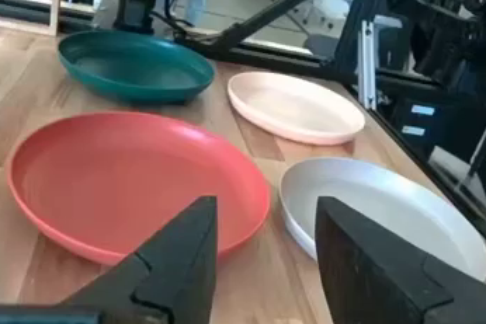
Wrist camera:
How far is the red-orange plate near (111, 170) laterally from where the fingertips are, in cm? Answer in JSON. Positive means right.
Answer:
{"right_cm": -11.7}
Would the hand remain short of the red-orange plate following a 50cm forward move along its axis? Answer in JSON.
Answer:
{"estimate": false}
